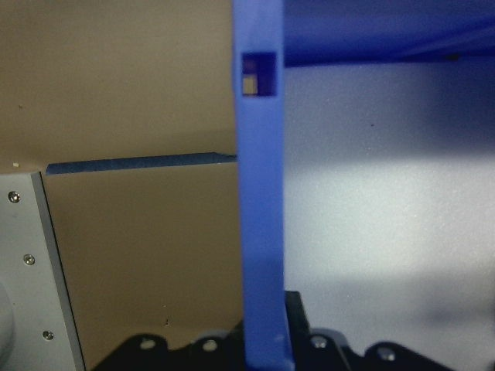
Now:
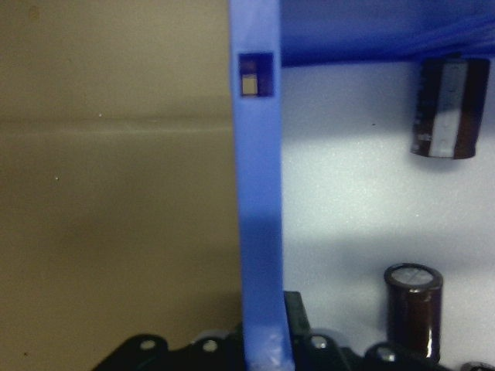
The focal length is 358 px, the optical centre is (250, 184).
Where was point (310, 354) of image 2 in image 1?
on the gripper
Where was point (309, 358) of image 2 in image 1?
on the gripper
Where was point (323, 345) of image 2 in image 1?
on the gripper
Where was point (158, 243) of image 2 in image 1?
out of view
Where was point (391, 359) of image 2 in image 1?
on the gripper
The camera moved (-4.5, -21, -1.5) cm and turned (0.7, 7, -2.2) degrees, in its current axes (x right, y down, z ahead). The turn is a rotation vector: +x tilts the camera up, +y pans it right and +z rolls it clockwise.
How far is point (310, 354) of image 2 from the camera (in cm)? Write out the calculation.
In image 1: it moves with the camera, so can't triangulate
Depth by eye ≈ 10.8 cm
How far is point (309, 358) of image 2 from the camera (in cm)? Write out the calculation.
In image 1: it moves with the camera, so can't triangulate
Depth by eye ≈ 10.7 cm
